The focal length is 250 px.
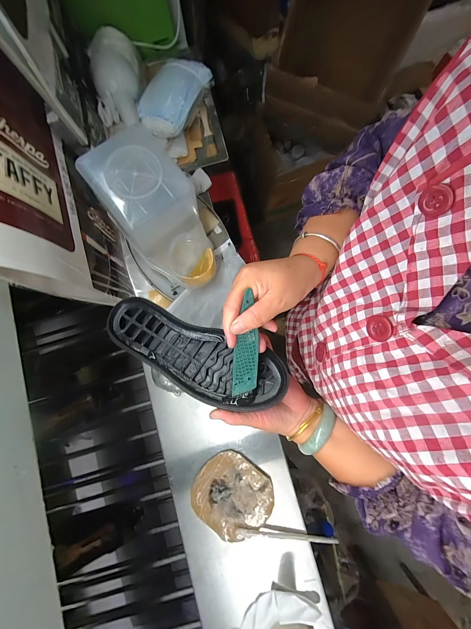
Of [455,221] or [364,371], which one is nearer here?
[455,221]

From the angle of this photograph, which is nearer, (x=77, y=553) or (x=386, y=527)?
(x=386, y=527)

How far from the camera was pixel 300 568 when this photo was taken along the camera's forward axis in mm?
487

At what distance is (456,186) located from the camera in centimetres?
18.3

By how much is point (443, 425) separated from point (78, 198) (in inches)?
22.85

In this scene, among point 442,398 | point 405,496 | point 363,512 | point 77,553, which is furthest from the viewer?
point 77,553

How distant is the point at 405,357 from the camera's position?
0.689 feet

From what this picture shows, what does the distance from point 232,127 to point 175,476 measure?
1208 millimetres

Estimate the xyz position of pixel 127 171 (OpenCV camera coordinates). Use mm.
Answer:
(-171, -225, 390)

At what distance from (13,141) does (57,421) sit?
499 millimetres

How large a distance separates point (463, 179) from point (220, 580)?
71.6 cm

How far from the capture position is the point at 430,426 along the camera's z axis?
7.25 inches

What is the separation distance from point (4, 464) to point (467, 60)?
510mm

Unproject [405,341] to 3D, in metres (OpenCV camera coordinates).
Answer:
(0.142, 0.022, 0.207)

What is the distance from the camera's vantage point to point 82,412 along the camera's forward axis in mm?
527

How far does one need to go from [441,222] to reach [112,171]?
43.5cm

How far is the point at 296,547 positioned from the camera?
0.505 metres

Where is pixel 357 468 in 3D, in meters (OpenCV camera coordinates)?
(0.140, 0.178, 0.285)

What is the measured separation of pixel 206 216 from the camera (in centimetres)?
55.9

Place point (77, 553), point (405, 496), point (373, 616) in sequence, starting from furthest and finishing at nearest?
point (373, 616) → point (77, 553) → point (405, 496)

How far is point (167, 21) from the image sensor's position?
2.041 ft

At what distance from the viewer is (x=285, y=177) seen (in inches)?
35.91

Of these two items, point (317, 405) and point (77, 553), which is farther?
point (77, 553)
